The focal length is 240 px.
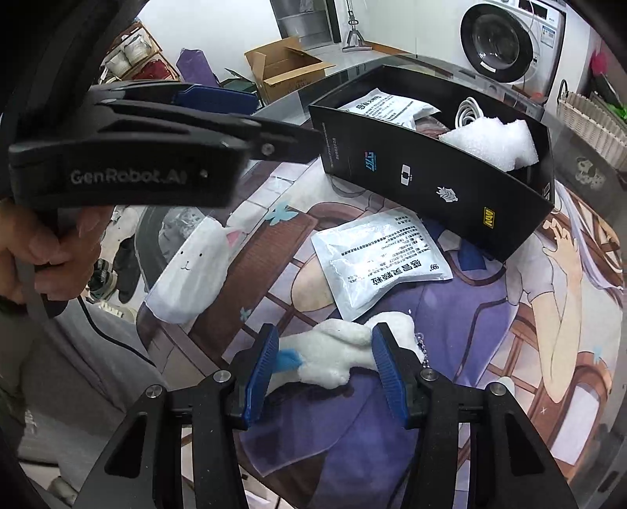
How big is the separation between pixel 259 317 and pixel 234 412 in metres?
0.101

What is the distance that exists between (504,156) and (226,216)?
0.230 meters

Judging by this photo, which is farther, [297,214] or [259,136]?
[297,214]

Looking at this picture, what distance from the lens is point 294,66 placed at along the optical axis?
3.154 feet

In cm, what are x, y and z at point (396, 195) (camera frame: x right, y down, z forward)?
(5.5, -5.8, 17.2)

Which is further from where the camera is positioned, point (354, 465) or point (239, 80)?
point (239, 80)

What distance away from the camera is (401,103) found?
159mm

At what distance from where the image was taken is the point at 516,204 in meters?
0.101

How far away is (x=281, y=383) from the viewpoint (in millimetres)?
134

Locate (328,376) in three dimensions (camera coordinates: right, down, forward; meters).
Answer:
(0.002, 0.058, 0.126)

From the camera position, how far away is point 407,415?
0.207 ft

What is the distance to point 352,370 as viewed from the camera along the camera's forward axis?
0.137m

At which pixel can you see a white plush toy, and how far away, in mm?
(333, 356), 129 mm

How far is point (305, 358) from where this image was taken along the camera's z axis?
0.425 feet

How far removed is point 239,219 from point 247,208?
0.042 ft

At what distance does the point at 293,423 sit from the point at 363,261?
0.117 metres

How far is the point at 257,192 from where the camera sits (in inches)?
8.29
